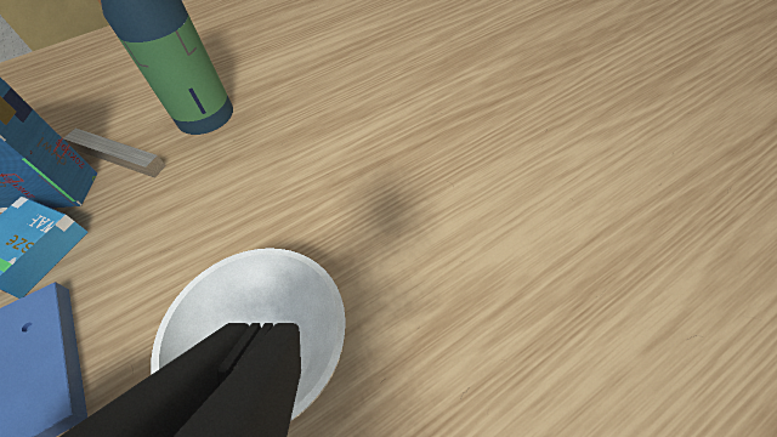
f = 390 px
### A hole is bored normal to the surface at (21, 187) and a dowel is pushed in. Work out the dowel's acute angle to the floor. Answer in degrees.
0

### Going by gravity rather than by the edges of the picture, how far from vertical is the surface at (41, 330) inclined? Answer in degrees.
90

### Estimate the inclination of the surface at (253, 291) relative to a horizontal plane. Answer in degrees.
58

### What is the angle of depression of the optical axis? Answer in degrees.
55

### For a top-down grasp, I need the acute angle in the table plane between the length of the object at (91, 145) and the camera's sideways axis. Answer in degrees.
24

